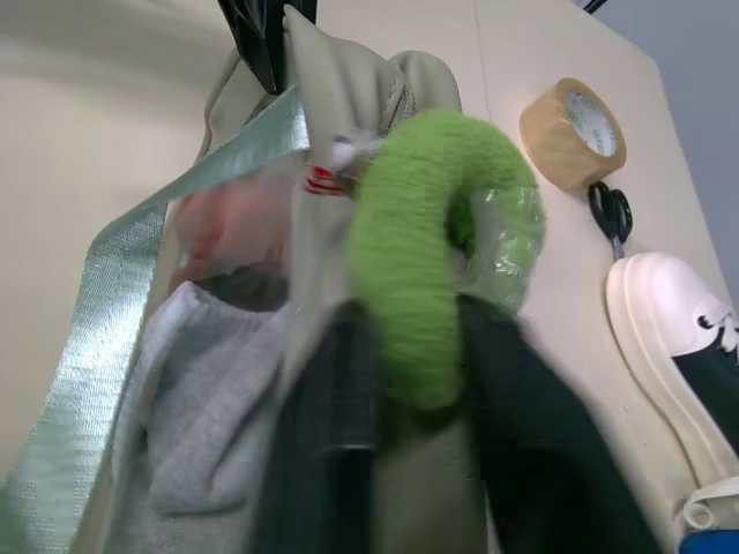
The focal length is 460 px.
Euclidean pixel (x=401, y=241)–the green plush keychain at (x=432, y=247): 0.6 cm
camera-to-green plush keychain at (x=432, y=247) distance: 9.0 cm
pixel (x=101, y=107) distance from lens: 24.2 cm
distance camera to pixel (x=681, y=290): 38.4 cm
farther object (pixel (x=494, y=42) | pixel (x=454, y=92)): pixel (x=494, y=42)
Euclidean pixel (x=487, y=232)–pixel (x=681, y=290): 37.0 cm
